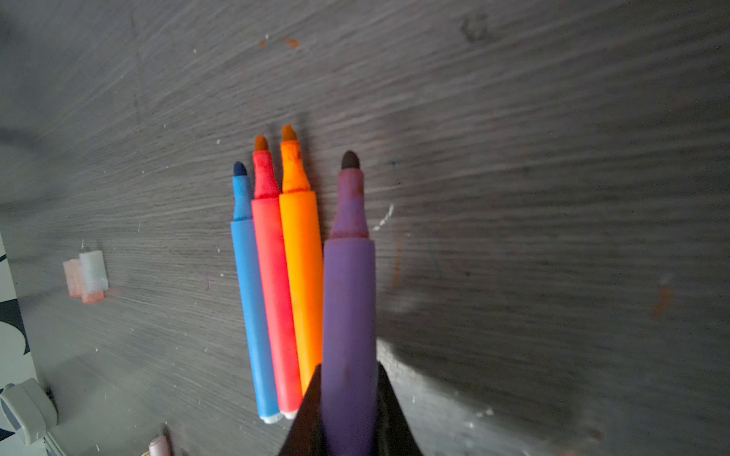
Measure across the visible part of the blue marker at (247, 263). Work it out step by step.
True span ~ 12.2 cm
Endpoints: (234, 165), (270, 423)
Apparent span = sqrt((270 - 234)**2 + (423 - 165)**2) = 260 px
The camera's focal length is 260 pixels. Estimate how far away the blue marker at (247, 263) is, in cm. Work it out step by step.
Depth = focal length * true span / apparent span = 260 * 12.2 / 260 = 12.2 cm
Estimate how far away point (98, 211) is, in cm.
23.0
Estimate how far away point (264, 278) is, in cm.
11.5
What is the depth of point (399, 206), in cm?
9.4
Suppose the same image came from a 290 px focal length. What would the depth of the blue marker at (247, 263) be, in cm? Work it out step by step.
Depth = focal length * true span / apparent span = 290 * 12.2 / 260 = 13.6 cm
